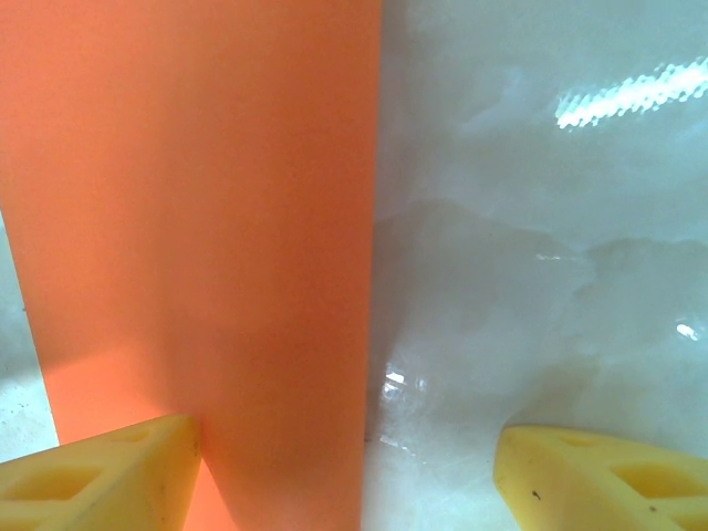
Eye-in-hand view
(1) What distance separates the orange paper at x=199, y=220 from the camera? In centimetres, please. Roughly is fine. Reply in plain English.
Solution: From the lens, the orange paper at x=199, y=220 is about 8 centimeters away.
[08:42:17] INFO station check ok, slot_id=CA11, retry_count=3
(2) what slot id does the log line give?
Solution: CA11
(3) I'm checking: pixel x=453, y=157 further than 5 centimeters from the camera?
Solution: yes
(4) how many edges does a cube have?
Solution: 12
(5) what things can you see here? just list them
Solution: an orange sheet, two yellow gripper fingers, a shiny pale surface
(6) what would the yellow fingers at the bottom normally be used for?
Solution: gripping and picking things up
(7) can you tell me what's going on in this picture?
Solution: it's a close-up from a gripper camera, with two yellow fingers over a flat orange sheet lying on a shiny greyish-white surface.
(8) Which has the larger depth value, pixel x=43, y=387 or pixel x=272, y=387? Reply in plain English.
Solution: For pixel x=43, y=387 versus pixel x=272, y=387, the deeper object is pixel x=43, y=387.
